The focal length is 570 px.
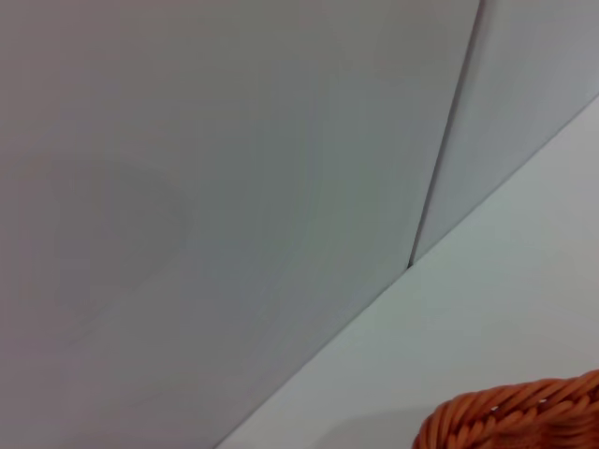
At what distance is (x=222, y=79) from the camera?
0.156 m

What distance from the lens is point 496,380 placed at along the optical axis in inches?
12.45

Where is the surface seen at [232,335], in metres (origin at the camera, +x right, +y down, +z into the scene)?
(-0.026, 0.046, 0.240)

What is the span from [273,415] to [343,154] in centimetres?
15.4

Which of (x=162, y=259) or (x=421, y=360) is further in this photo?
(x=421, y=360)

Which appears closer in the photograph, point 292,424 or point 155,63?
point 155,63

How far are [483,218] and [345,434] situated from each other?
18.0 centimetres

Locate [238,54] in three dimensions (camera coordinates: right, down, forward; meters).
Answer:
(-0.015, -0.047, 0.156)

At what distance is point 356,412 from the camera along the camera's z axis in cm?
30.6

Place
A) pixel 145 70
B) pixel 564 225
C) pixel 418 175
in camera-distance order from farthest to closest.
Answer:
pixel 564 225 > pixel 418 175 > pixel 145 70

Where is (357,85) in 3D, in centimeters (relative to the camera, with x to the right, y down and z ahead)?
(2.3, -5.0, 20.1)

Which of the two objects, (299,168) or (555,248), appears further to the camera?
(555,248)

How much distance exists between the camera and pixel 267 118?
178 millimetres

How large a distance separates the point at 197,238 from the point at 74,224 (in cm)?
4.7

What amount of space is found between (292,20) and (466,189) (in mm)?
225

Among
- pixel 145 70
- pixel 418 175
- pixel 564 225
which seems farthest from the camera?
pixel 564 225

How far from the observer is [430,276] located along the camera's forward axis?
0.362 metres

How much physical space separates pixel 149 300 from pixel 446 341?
0.666 ft

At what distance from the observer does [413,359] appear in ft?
1.065

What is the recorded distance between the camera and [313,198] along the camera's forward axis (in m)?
0.224

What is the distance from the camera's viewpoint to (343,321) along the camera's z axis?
0.331m

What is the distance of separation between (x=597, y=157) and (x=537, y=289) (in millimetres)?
143

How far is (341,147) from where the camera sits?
21.6 cm
